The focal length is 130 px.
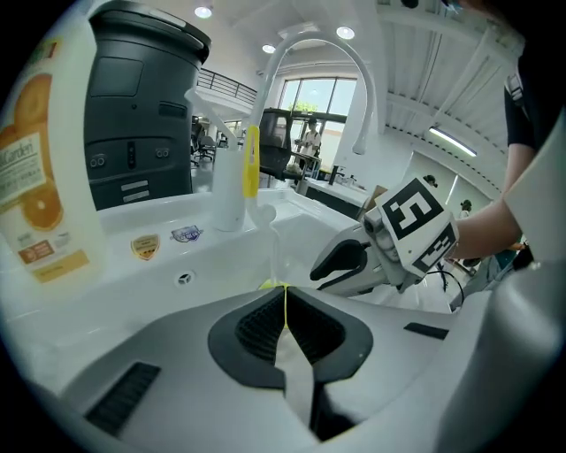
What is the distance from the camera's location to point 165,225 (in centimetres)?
15.5

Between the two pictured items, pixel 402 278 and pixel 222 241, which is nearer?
pixel 402 278

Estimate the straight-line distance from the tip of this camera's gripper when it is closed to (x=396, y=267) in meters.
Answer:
0.115

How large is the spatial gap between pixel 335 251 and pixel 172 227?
0.788 feet

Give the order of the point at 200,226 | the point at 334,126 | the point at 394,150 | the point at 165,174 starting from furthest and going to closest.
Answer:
the point at 334,126, the point at 394,150, the point at 165,174, the point at 200,226

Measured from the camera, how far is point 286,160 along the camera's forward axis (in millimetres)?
1184

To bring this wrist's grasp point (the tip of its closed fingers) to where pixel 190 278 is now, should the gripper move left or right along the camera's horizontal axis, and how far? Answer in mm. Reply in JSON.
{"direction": "left", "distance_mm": 128}

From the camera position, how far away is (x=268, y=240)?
25.5 cm

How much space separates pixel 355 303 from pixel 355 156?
471.7cm

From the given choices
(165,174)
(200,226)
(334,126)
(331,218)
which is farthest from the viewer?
(334,126)

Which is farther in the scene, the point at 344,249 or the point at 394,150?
the point at 394,150

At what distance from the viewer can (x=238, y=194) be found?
170mm

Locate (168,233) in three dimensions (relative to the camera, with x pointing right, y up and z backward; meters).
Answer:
(-0.156, -0.013, -0.148)

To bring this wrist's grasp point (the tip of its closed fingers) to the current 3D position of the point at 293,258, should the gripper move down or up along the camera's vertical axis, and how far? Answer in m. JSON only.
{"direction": "down", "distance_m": 0.036}

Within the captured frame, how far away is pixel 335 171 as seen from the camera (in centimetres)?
108.6

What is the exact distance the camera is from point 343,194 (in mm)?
845

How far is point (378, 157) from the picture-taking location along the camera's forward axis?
3290 mm

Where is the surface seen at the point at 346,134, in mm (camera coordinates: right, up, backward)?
(1977, 2847, -3544)

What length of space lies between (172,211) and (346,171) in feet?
15.268

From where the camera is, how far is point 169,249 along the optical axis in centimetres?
13.2

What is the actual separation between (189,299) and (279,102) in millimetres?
7330

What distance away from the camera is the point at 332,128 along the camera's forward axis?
4209 millimetres

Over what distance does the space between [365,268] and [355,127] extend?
4912 mm

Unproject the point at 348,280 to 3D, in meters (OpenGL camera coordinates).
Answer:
(0.082, -0.072, -0.151)

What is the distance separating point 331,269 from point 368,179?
14.769 ft

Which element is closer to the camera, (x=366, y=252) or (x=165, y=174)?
(x=366, y=252)

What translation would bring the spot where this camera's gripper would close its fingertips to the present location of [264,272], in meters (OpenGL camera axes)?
(-0.050, -0.053, -0.174)
